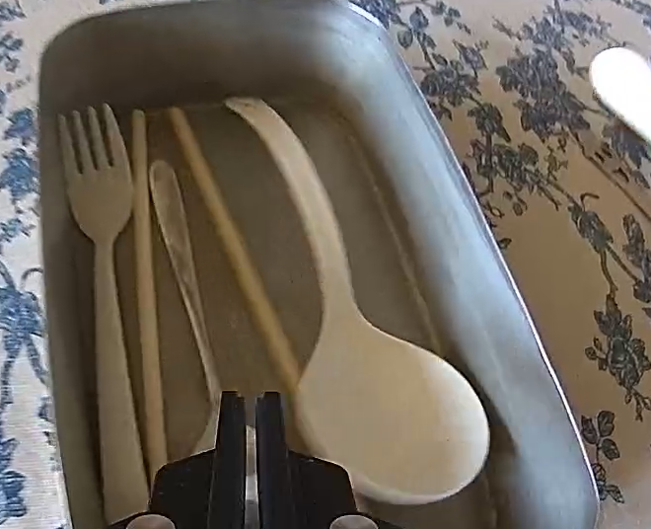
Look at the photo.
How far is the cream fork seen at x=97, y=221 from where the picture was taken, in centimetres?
About 20.1 cm.
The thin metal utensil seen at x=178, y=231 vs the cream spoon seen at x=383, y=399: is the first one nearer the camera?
no
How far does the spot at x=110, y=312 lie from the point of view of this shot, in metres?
About 0.183 m.
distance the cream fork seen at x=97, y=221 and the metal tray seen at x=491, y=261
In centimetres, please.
It comes to 13.2 cm.
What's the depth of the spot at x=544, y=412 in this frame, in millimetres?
Depth: 151 mm.
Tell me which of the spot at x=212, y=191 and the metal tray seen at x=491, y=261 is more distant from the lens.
The spot at x=212, y=191.
